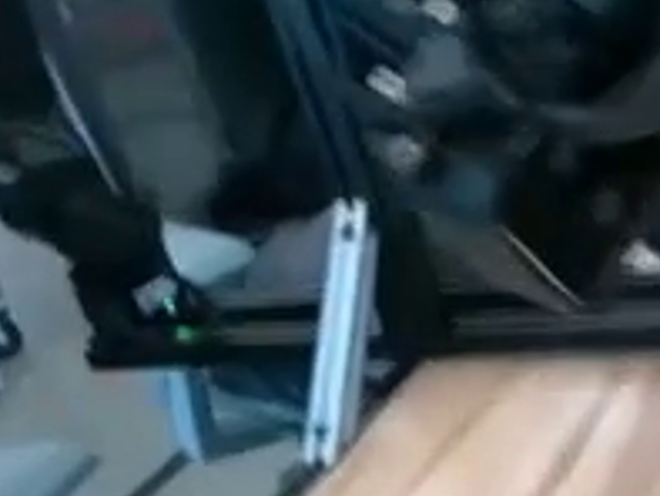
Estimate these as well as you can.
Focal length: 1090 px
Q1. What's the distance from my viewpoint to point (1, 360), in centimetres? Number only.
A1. 345.1

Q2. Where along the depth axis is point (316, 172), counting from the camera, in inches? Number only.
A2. 28.2

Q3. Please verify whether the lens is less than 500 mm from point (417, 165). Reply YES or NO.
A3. YES

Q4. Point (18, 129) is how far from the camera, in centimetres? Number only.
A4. 78.6

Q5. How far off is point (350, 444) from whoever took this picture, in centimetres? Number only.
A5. 62.3

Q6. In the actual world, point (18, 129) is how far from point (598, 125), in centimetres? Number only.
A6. 62.3

